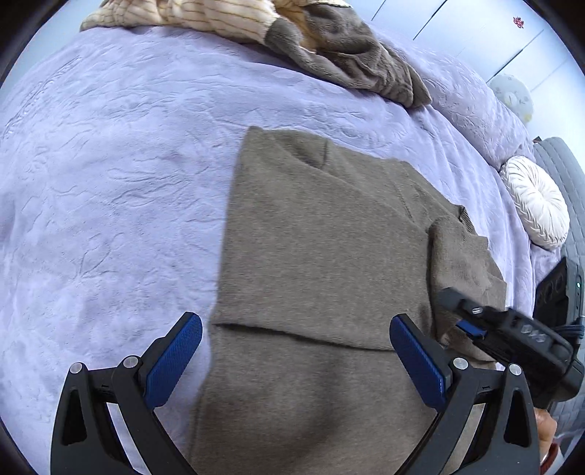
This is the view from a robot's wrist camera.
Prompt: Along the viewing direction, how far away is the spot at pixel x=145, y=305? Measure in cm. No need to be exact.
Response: 12 cm.

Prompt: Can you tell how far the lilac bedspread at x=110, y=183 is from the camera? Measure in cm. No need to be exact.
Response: 13 cm.

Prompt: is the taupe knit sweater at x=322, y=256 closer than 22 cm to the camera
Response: Yes.

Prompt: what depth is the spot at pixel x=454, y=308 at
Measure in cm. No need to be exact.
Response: 16 cm.

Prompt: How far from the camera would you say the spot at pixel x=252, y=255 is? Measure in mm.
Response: 149 mm.

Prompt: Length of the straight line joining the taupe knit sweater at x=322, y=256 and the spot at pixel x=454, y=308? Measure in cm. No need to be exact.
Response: 13 cm.

